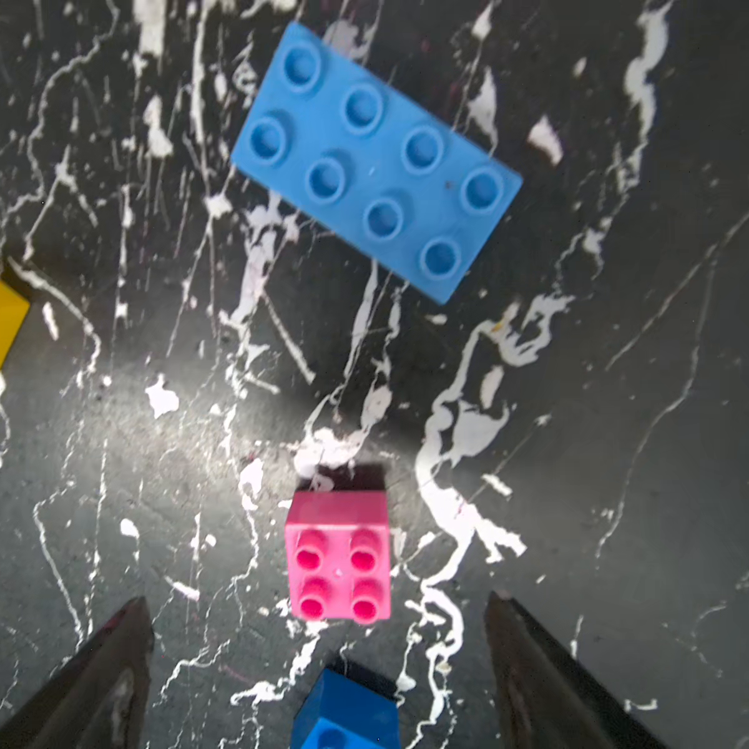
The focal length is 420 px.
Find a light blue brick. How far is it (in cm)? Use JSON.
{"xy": [337, 141], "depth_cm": 9.9}
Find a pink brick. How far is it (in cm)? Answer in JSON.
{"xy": [337, 523], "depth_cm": 12.5}
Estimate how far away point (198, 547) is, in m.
0.155
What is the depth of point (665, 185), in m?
0.111
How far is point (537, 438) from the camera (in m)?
0.131
